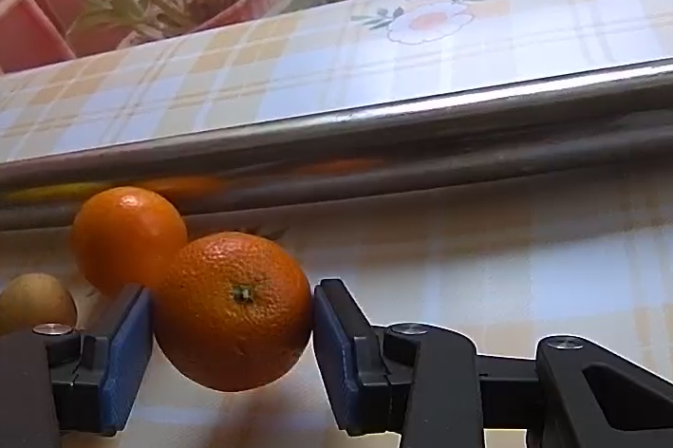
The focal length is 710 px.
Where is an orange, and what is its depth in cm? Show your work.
Location: (235, 300)
Edges: (232, 232), (232, 391)
Span in pixels = 391 - 232 = 159 px
Real span ~ 3.2 cm
Distance = focal length * real span / span in pixels = 710 * 3.2 / 159 = 14.3 cm
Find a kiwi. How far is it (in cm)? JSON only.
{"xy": [29, 300], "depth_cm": 20.6}
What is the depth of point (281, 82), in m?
0.305
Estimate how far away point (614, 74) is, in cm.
17.5
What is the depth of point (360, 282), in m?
0.193
